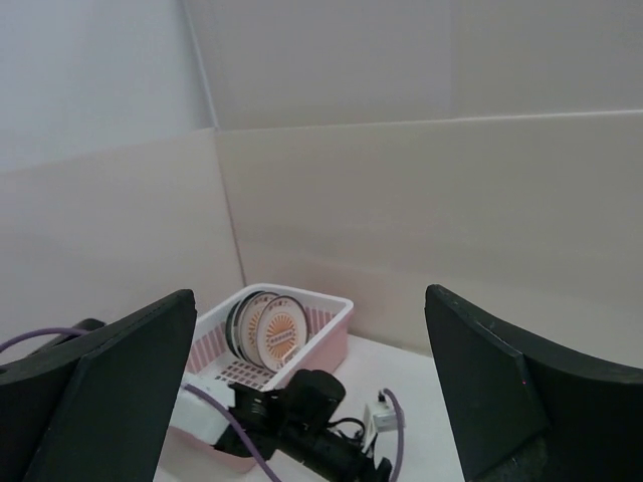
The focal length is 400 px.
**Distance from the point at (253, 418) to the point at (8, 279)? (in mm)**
572 millimetres.

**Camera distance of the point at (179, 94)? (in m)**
0.997 metres.

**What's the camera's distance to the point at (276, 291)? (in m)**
1.036 metres.

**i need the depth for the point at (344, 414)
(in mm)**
808 millimetres.

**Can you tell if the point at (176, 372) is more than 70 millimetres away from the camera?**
Yep.

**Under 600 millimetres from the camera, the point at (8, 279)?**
Nope.

